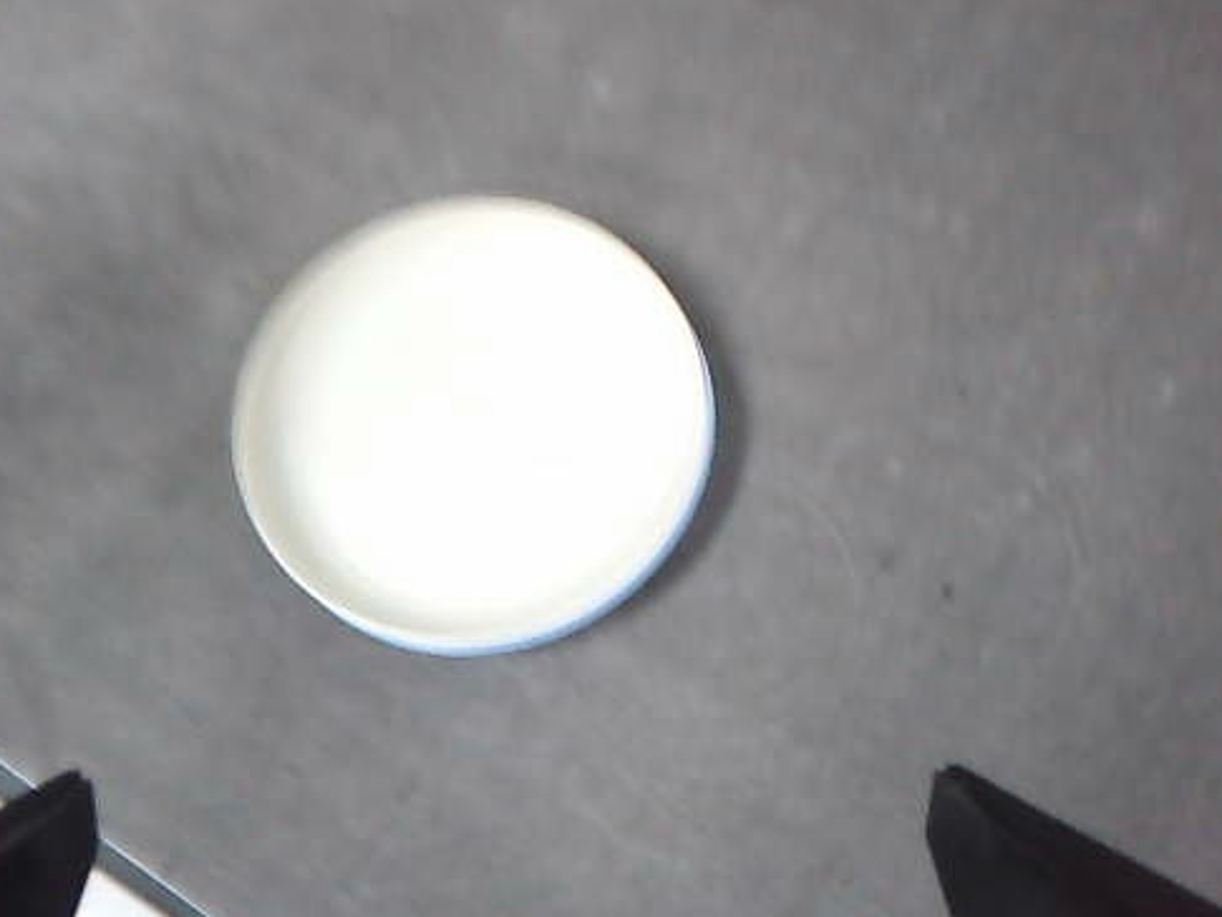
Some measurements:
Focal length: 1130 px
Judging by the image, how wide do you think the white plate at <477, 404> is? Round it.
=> 8 in.
